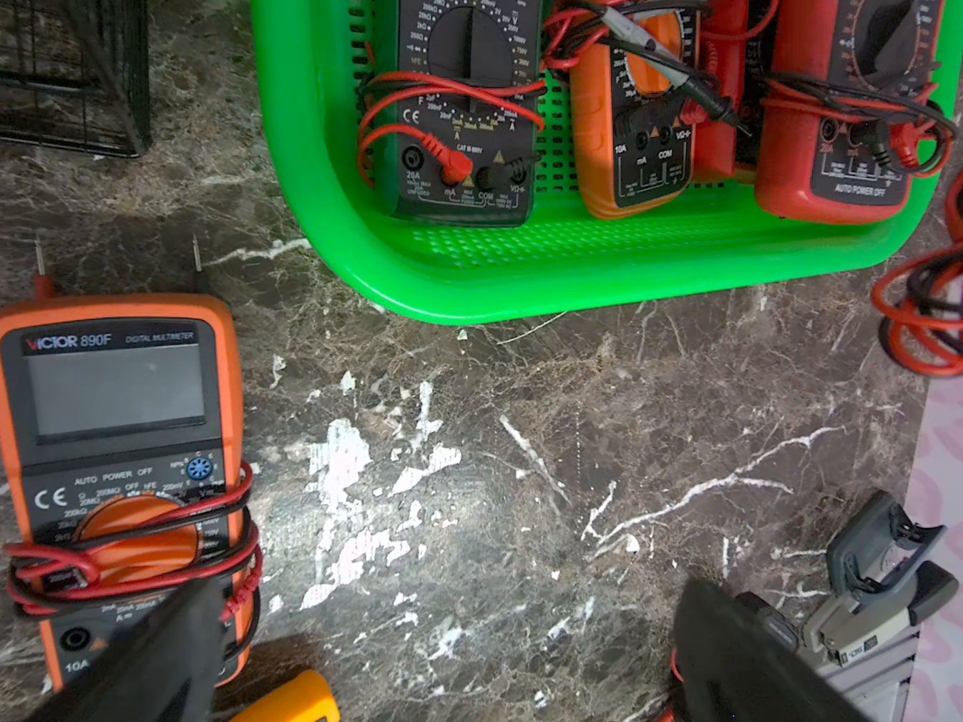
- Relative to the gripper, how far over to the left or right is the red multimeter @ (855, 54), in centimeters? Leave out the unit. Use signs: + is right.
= 20
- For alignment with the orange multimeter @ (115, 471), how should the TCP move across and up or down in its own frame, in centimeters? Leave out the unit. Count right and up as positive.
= [-13, -4]
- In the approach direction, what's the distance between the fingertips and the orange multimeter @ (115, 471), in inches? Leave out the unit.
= 3
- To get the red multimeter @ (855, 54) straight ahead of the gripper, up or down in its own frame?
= up
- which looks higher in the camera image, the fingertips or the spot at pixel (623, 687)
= the fingertips
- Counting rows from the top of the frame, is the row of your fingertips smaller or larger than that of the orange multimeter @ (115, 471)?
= larger
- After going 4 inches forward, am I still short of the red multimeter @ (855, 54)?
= yep
